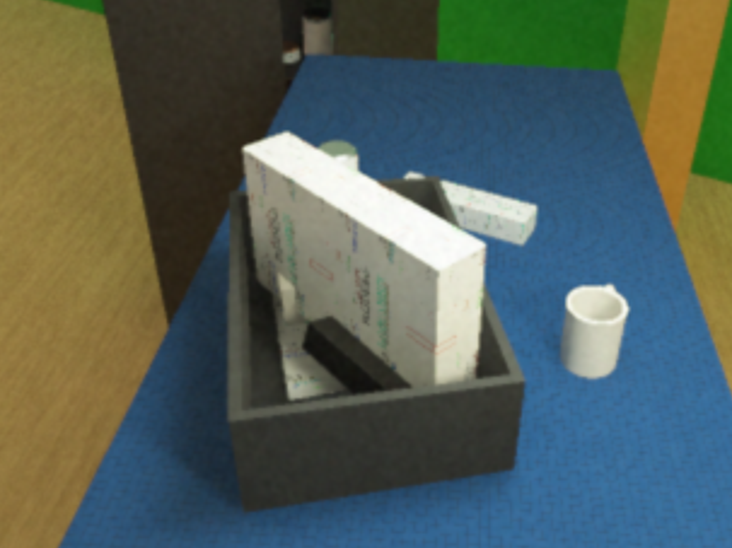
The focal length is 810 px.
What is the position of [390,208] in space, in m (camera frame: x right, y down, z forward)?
(0.024, -0.063, 0.774)

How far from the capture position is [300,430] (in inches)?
28.36

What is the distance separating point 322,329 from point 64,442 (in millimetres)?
1498

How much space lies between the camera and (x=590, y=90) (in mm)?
1533

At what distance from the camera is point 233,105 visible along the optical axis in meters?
2.08

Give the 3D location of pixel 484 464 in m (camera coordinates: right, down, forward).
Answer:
(0.116, 0.185, 0.785)

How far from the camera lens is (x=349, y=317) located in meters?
0.85

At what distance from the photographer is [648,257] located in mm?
1079

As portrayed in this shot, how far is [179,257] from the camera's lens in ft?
7.58

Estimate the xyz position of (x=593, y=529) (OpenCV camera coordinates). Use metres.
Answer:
(0.210, 0.236, 0.738)

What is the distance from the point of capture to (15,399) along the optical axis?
2255 millimetres

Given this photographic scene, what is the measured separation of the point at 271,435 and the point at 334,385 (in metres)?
0.17

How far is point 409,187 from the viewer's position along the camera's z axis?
1.02m

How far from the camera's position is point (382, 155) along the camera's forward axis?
4.346ft
